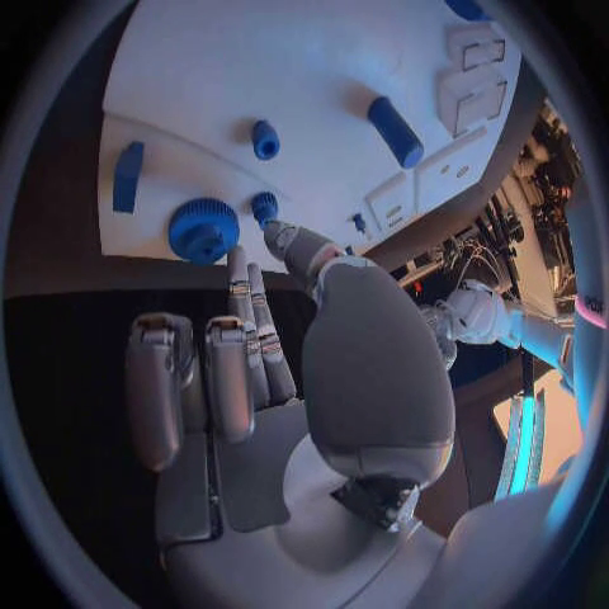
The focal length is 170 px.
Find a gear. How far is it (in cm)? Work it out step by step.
Location: (202, 230)
Edges: (203, 198), (203, 264)
Span in the image = 264 − 198 = 66 px
Actual span ≈ 4.7 cm
Depth = focal length × actual span ÷ span in the image = 170 × 4.7 ÷ 66 = 12.1 cm
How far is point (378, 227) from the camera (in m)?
0.25
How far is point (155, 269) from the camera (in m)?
0.16
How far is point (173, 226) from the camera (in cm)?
10.4
